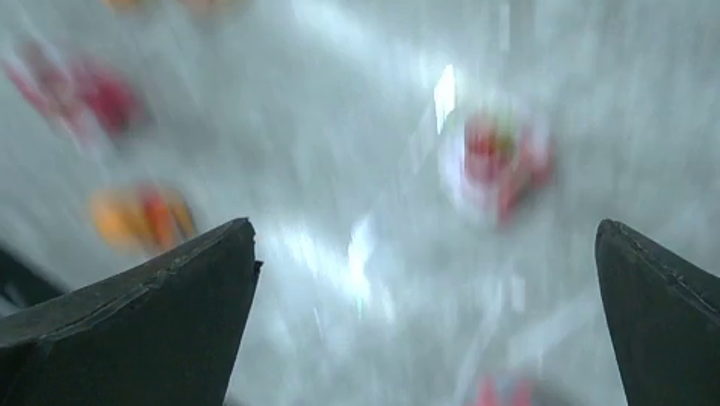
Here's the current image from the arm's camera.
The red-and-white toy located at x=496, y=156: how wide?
6.0 centimeters
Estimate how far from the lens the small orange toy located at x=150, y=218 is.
32.7 centimeters
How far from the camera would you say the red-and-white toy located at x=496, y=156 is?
30.6 centimeters
